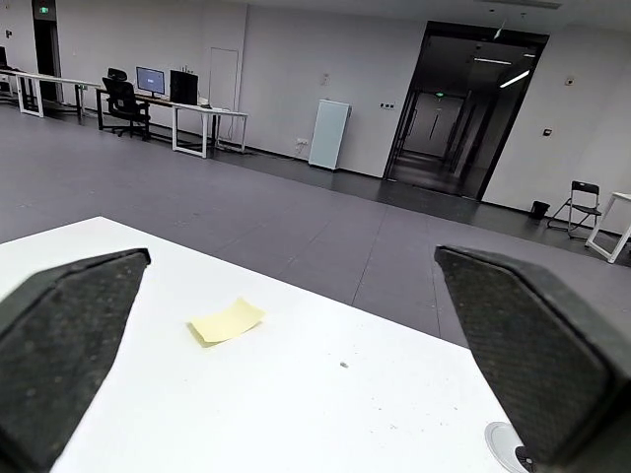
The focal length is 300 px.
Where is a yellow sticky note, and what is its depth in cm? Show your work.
Location: (227, 320)
Endpoints: (199, 334), (257, 307)
Apparent span = sqrt((257 - 199)**2 + (334 - 307)**2) = 64 px
Real span ~ 9.0 cm
Distance = focal length * real span / apparent span = 300 * 9.0 / 64 = 42.2 cm
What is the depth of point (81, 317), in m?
0.067
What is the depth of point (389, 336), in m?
0.441
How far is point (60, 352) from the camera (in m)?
0.060
